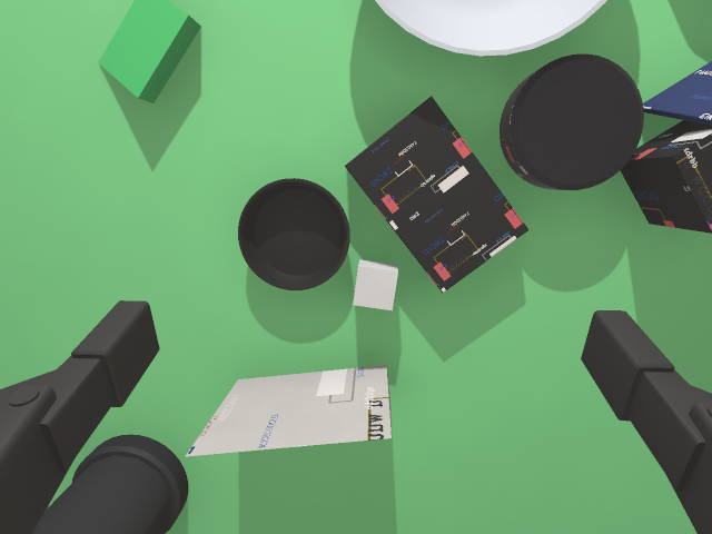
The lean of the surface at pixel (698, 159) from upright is 90°.
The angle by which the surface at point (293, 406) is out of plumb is 0°.
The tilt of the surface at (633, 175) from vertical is 0°.
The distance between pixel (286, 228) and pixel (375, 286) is 8 centimeters.
